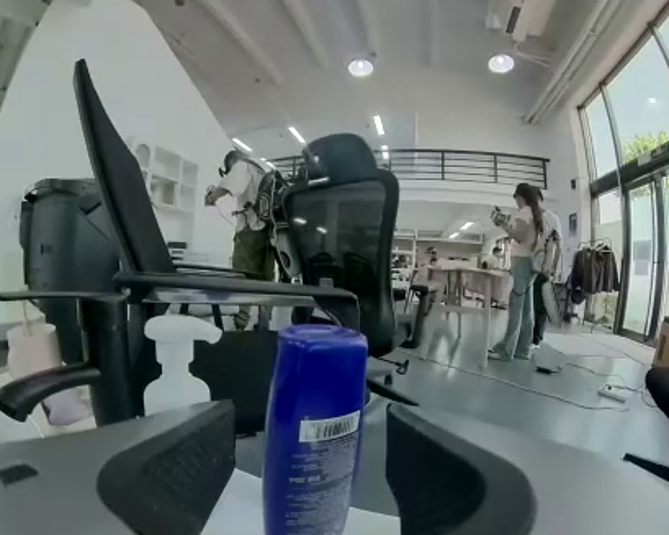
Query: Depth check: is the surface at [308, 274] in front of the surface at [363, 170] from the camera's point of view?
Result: nope
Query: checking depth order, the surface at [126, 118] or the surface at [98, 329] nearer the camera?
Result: the surface at [98, 329]
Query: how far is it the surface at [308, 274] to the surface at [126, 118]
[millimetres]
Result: 2551 millimetres
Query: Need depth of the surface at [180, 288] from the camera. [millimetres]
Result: 260 millimetres
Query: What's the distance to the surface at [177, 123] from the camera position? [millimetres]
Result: 2436 millimetres
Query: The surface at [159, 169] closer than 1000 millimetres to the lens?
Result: nope
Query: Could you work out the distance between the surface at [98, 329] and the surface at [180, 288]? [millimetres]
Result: 118 millimetres
